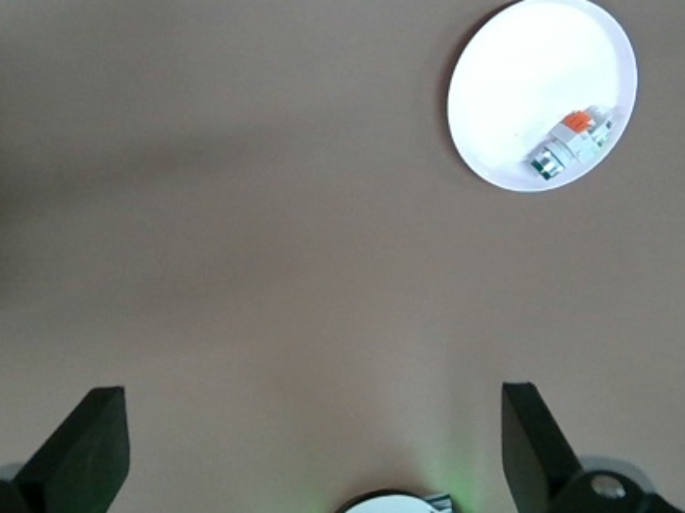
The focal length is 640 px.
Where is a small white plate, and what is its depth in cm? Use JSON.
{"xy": [552, 56], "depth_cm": 58.5}
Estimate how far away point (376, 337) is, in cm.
66.0
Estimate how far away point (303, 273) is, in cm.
61.9
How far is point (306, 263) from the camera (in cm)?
61.6
